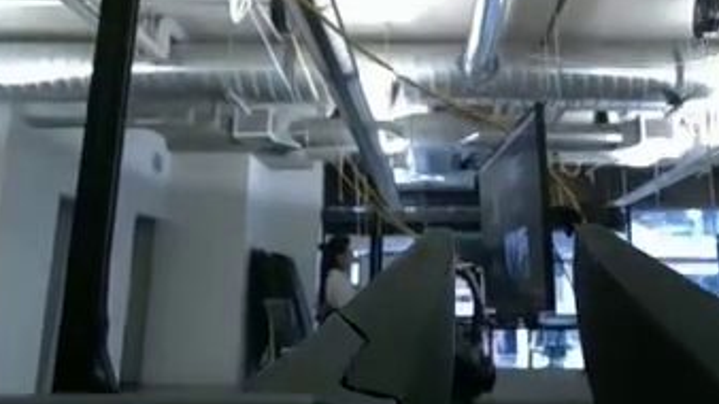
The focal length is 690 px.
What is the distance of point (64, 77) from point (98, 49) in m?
3.601

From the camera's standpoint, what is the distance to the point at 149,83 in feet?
15.347

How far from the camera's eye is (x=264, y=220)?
5933 mm

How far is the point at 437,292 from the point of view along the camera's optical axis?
82mm

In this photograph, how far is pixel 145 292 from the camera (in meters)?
5.873

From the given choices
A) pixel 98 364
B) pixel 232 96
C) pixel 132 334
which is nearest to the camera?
pixel 98 364

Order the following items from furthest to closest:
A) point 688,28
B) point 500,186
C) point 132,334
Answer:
1. point 132,334
2. point 688,28
3. point 500,186

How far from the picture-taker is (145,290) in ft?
19.285

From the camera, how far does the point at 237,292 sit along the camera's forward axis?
5.729 meters

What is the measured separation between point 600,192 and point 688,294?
17.593 feet

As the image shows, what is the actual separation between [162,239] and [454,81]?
3.033 metres

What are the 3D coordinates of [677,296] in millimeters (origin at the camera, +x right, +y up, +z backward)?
(37, -11, -77)

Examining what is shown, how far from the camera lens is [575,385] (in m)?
1.298

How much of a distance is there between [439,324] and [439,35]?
4.082m

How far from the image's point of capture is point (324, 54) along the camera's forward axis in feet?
10.742

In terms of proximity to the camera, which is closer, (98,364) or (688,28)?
(98,364)

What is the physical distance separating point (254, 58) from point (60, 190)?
2.208 metres

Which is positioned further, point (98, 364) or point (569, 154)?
point (569, 154)

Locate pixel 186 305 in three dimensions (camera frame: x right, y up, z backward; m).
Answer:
(-1.336, -0.795, -5.781)

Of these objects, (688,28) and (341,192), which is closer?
(688,28)

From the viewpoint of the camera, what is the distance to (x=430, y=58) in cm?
405.1

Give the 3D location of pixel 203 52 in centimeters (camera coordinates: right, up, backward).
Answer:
(-97.4, 95.7, -446.7)

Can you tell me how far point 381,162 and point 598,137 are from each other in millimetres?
1633
